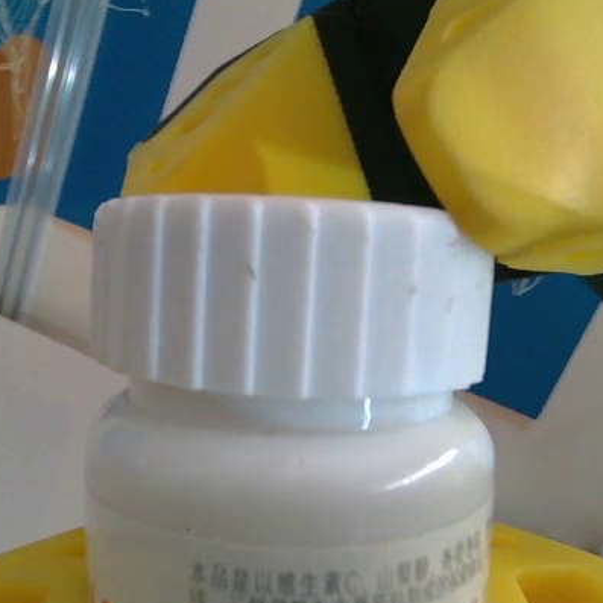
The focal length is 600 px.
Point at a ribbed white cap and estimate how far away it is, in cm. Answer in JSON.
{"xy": [292, 299], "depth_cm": 4.9}
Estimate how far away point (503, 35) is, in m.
0.05
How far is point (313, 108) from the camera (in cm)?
10.2
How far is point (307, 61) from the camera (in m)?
0.10
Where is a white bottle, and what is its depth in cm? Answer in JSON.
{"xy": [292, 521], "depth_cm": 4.8}
